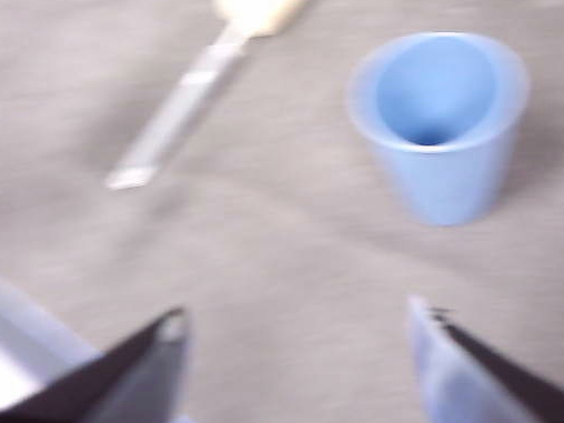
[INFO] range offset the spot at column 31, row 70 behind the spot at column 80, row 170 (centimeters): 10.0
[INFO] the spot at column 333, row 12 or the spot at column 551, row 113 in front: spot at column 551, row 113
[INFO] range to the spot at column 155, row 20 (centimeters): 54.5
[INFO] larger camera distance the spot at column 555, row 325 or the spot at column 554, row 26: spot at column 554, row 26
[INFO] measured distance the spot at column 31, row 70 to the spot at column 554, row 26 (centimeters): 52.0
